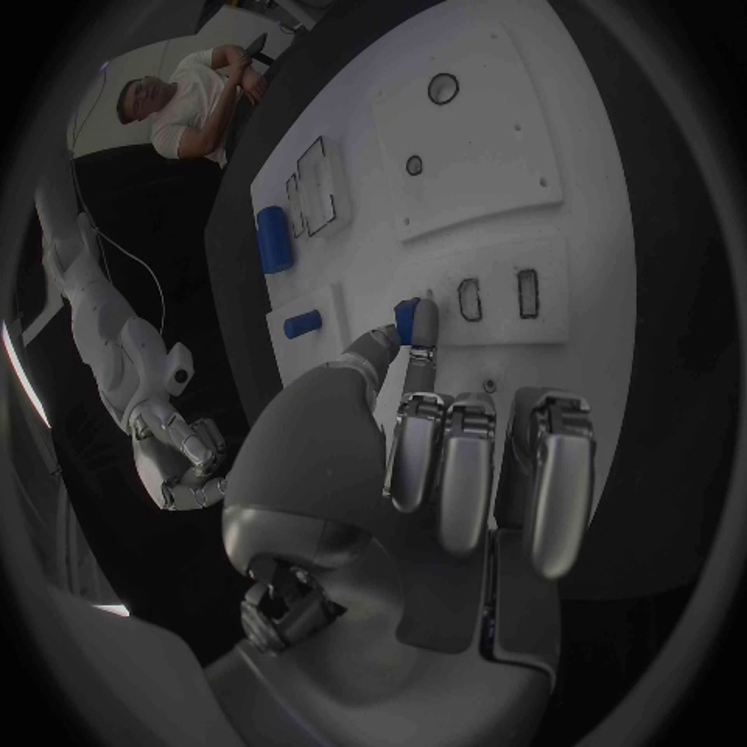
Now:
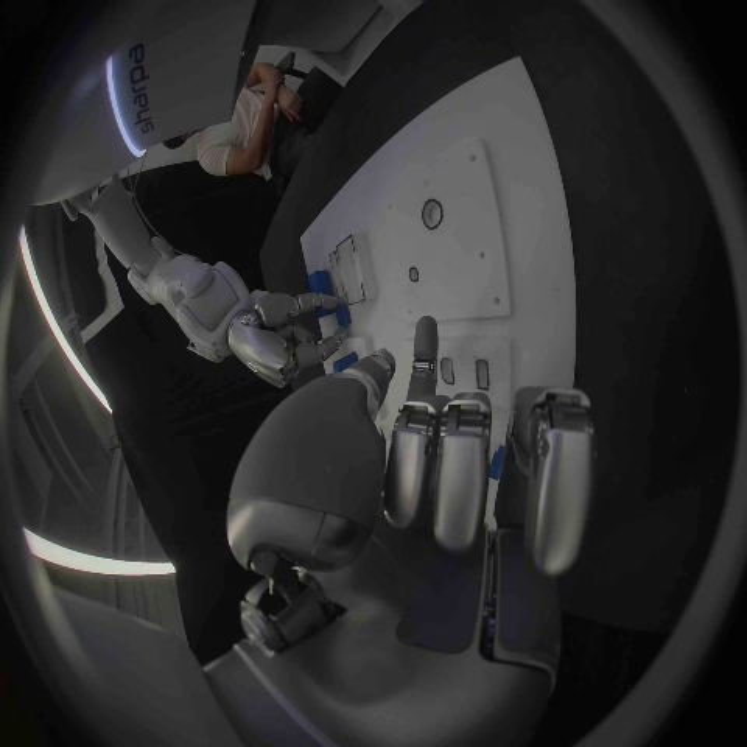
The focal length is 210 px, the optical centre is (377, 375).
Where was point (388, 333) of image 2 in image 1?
[370, 269]
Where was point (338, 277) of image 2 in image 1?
[297, 208]
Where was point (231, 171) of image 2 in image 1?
[182, 154]
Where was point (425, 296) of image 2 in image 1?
[433, 195]
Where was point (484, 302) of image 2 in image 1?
[525, 188]
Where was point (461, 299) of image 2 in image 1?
[491, 186]
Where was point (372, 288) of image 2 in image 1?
[347, 205]
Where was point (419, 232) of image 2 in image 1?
[423, 111]
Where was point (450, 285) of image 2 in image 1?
[473, 169]
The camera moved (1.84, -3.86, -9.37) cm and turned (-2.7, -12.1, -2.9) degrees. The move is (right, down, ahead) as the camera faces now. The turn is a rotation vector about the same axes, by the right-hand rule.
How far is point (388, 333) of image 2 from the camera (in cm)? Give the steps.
Same point in image 1: (370, 269)
Lens distortion: too large to triangulate
Depth: about 25.7 cm
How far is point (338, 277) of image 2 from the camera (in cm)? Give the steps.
Same point in image 1: (297, 208)
Lens distortion: too large to triangulate
Depth: about 27.9 cm
